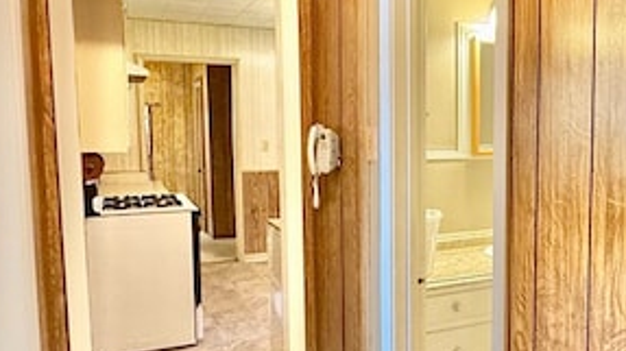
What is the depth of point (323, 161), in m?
2.369
